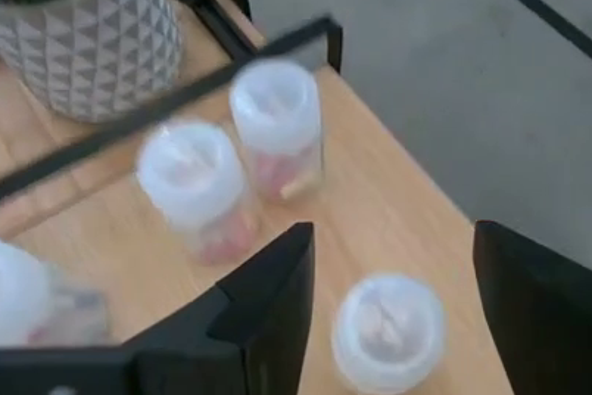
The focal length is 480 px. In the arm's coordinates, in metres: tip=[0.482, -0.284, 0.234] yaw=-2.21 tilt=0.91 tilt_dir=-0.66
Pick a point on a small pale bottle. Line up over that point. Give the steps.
Small pale bottle: pixel (274, 92)
Spot straight below the gripper: (388, 294)
Gap right in the image ≈ -0.038 m
Gap up in the image ≈ 0.071 m
Image right, in the arm's axes = (cos(yaw), sin(yaw)) = (cos(-2.21), sin(-2.21)) = (-0.597, -0.803)
Image up, in the arm's axes = (-sin(yaw), cos(yaw)) = (0.803, -0.597)
Move = gap right × image right + gap up × image up = -0.038 × (-0.597, -0.803) + 0.071 × (0.803, -0.597) = (0.080, -0.012) m
Goal = tip + move = (0.482, -0.284) + (0.080, -0.012) = (0.562, -0.296) m
Length of the move = √(0.080² + (-0.012)²) = 0.081 m
Lined up before the move (within 0.02 m)? 0.081 ≥ 0.02, so no
